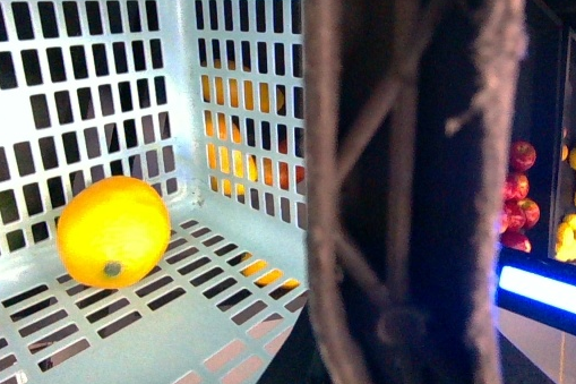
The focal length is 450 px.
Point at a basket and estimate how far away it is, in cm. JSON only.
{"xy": [105, 31], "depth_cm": 29.1}
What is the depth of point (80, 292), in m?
0.287
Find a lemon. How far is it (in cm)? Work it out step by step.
Location: (113, 230)
Opposite edges: (84, 189), (143, 277)
Span in the image = √((143 − 84)² + (277 − 189)²) = 106 px
Real span ≈ 6.5 cm
Depth = focal length × real span / span in the image = 450 × 6.5 / 106 = 27.6 cm
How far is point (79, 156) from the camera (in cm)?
29.5
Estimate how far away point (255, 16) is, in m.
0.284
